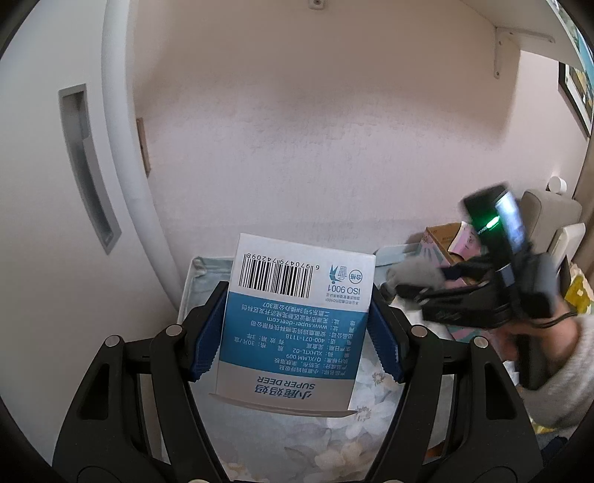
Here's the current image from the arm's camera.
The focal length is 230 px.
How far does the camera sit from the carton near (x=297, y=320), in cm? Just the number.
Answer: 9.9
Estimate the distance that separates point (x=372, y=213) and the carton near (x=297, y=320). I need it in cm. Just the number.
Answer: 36.0
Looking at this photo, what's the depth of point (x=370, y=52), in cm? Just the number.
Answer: 23.1
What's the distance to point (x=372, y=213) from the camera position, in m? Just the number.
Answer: 0.415
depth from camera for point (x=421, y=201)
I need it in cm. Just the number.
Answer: 41.2
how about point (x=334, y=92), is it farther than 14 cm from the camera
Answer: yes
